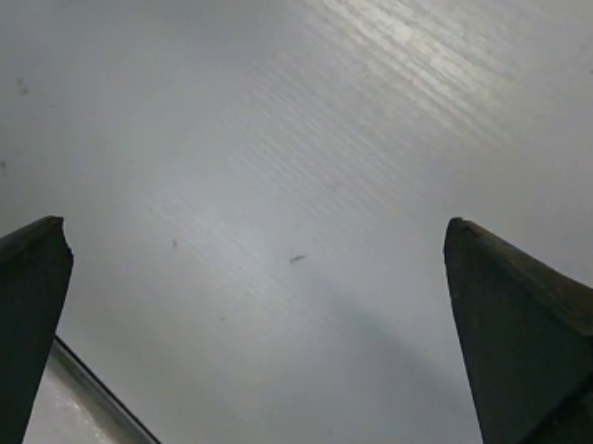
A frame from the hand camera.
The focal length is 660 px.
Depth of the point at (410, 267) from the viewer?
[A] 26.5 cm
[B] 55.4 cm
A
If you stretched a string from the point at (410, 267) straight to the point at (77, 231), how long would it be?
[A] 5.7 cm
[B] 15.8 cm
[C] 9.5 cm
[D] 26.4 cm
B
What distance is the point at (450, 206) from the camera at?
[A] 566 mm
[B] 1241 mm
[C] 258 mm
C
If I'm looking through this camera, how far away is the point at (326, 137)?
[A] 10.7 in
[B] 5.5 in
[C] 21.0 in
A
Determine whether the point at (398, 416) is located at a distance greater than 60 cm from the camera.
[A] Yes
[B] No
B
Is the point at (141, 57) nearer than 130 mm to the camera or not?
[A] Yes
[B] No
B
